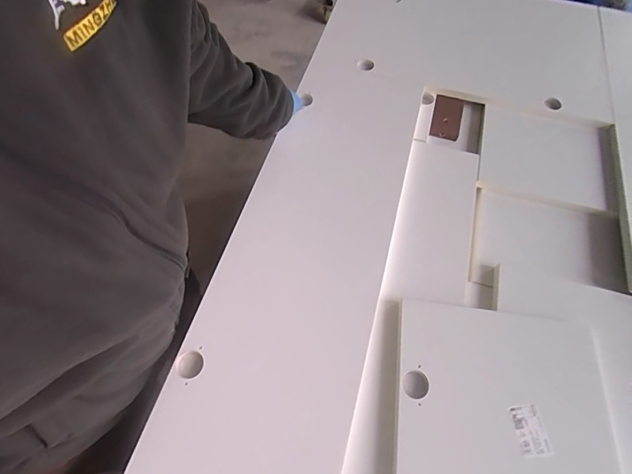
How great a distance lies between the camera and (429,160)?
715 mm

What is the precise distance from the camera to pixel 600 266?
0.643 metres

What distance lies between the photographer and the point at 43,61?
0.632 ft

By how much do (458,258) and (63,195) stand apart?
567 millimetres

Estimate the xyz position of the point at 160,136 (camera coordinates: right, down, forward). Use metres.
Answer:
(-0.120, -0.078, 0.294)

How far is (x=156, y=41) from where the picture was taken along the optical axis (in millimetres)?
267

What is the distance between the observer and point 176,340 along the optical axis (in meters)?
0.518

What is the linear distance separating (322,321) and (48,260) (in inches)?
17.33

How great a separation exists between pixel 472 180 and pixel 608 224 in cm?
25.4

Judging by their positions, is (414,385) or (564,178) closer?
(414,385)

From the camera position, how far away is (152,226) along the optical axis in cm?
26.6

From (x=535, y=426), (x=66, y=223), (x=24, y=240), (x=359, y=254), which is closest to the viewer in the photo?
(x=24, y=240)

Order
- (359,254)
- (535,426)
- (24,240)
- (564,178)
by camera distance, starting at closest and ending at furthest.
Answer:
(24,240), (535,426), (359,254), (564,178)

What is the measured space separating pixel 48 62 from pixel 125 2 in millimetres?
68

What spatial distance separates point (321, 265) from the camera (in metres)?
0.658

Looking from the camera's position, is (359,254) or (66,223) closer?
(66,223)

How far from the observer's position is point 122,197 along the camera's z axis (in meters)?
0.236

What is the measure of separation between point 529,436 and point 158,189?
528 mm

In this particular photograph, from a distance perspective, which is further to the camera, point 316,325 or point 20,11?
point 316,325

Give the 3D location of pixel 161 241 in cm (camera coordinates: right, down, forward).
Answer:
(-11.3, 0.3, 27.9)

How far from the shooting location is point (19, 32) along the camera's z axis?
179 millimetres

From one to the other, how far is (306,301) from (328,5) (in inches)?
79.12

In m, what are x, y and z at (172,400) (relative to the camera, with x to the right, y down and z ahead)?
(-0.185, 0.211, 0.490)
